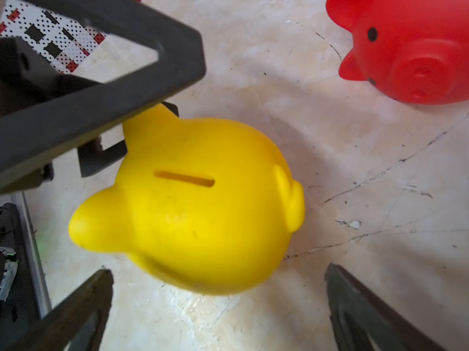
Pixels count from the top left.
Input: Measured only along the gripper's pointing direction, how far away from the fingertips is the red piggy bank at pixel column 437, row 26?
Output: approximately 68 millimetres
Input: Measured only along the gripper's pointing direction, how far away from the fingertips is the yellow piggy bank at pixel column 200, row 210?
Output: approximately 7 millimetres
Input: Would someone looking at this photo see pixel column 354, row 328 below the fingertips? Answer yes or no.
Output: yes
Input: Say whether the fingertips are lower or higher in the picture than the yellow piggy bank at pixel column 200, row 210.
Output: lower
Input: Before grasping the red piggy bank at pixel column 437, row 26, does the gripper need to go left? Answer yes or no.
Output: no
